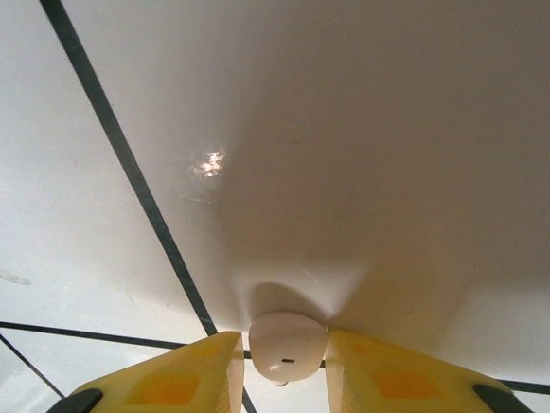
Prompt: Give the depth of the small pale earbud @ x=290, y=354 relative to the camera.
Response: 8.5 centimetres from the camera.

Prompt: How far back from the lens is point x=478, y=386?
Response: About 6.1 centimetres.

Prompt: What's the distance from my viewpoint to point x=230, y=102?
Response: Point x=230, y=102 sits about 5.9 centimetres away.

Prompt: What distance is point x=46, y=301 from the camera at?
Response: It's roughly 11.7 centimetres from the lens.

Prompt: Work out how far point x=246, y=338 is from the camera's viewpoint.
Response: Depth: 10.0 centimetres.

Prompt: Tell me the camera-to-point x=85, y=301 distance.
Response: Point x=85, y=301 sits about 11.1 centimetres away.

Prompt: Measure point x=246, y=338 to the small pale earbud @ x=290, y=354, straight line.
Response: That's roughly 1.9 centimetres.

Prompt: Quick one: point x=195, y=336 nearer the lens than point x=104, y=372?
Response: yes

